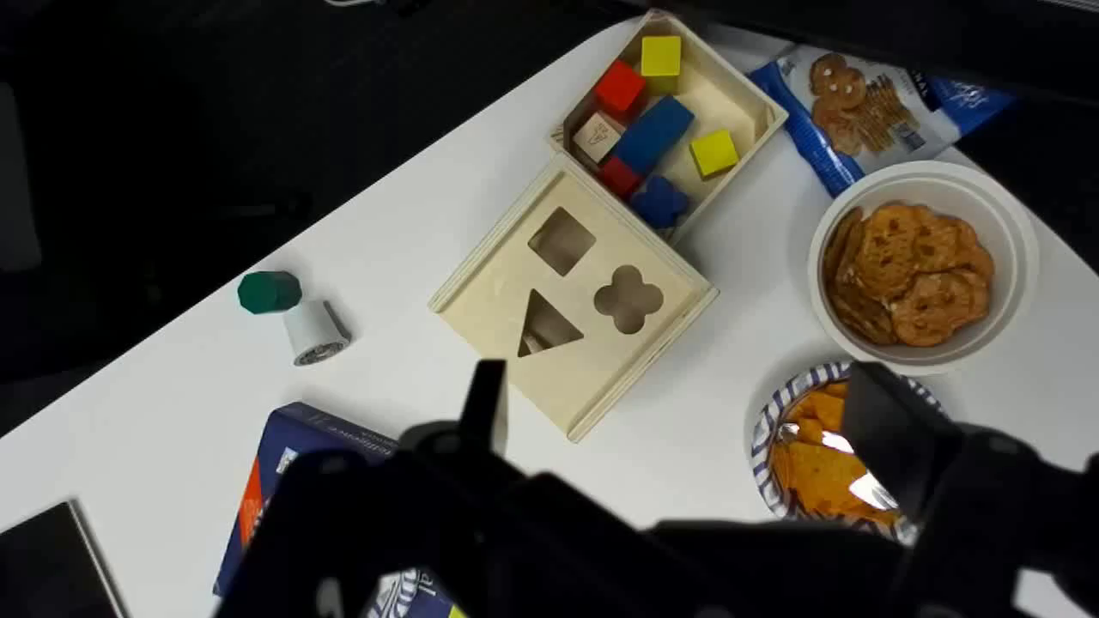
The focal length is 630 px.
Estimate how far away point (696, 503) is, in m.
0.543
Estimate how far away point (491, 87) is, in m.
1.304
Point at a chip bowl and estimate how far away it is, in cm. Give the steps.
Location: (951, 187)
Edge pixels: (833, 339), (1006, 191)
Apparent span = sqrt((1006 - 833)**2 + (339 - 191)**2) = 228 px
Physical span ~ 15.5 cm
Distance = focal length * physical span / apparent span = 630 * 15.5 / 228 = 42.8 cm
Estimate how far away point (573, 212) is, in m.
0.465
